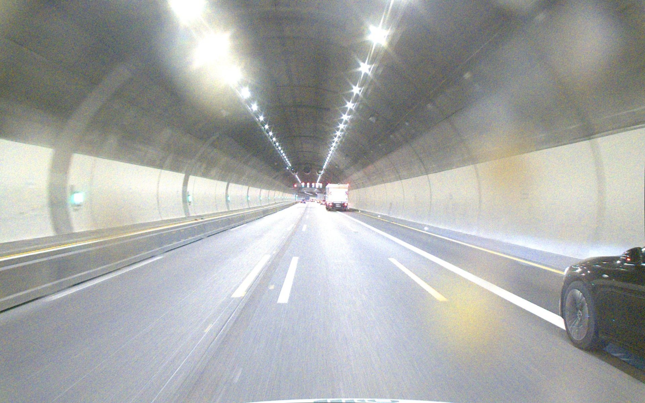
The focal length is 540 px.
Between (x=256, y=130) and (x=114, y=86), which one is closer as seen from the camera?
(x=114, y=86)

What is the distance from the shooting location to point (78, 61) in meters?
17.2

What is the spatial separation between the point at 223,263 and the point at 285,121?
3678 centimetres

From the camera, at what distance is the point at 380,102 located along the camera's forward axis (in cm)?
3084

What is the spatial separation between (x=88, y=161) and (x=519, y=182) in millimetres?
17108

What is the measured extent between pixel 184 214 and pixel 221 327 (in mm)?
34014

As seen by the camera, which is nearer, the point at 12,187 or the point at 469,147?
the point at 12,187

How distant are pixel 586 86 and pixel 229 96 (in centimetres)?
2275

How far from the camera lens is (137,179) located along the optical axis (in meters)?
29.0

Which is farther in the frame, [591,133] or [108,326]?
[591,133]

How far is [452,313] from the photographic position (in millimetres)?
7338

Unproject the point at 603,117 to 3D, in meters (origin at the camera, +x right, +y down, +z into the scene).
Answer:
(6.61, -1.85, 13.02)

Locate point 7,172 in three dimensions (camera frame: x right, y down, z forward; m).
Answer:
(-9.88, -0.77, 16.75)

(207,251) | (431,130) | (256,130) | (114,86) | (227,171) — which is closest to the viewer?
(207,251)

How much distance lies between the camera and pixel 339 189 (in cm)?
6927

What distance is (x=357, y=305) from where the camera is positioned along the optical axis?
782 cm

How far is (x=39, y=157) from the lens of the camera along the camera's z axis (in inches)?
729

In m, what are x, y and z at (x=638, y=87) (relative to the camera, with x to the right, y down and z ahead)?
(6.46, -2.20, 11.26)

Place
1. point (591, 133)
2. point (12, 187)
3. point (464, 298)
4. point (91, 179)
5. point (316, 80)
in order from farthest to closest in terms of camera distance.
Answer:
1. point (316, 80)
2. point (91, 179)
3. point (12, 187)
4. point (591, 133)
5. point (464, 298)

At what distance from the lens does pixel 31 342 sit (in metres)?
5.80

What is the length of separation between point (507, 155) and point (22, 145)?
16.5 m

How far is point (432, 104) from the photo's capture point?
2421 centimetres

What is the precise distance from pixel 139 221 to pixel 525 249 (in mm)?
20242
